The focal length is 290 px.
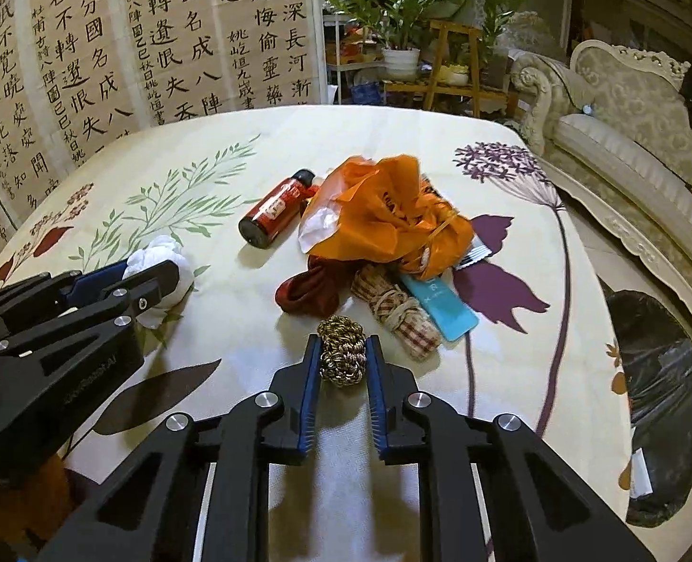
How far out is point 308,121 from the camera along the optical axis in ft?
1.057

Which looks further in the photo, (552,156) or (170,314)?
(552,156)

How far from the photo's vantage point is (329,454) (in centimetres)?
10.5

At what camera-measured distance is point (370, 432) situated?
0.110m

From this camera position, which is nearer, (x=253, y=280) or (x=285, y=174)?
(x=253, y=280)

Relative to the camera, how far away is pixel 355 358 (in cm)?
11.3

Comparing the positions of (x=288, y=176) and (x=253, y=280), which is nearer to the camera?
(x=253, y=280)

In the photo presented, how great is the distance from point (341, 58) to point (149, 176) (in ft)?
3.706

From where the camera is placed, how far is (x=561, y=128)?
96.0cm

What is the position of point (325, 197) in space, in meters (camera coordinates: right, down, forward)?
(-0.009, -0.037, 0.126)

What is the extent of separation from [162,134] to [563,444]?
58.9 centimetres

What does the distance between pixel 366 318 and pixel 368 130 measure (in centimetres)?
23.8

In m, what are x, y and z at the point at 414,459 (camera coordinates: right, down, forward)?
(0.018, 0.046, 0.064)

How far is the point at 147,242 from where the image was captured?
0.632 ft

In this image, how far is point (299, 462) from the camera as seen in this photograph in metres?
0.064

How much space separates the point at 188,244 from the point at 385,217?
145mm

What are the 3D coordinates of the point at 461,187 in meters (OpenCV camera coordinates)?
(0.094, -0.076, 0.217)

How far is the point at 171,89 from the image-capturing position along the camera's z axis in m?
0.624

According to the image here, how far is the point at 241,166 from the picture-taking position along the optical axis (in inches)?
10.11

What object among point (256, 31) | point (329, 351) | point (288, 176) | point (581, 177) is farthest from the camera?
point (581, 177)

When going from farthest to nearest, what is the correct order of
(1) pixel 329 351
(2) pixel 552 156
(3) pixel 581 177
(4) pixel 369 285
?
(2) pixel 552 156, (3) pixel 581 177, (4) pixel 369 285, (1) pixel 329 351

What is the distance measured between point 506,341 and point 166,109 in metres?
0.991

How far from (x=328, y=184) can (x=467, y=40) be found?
3.835 feet
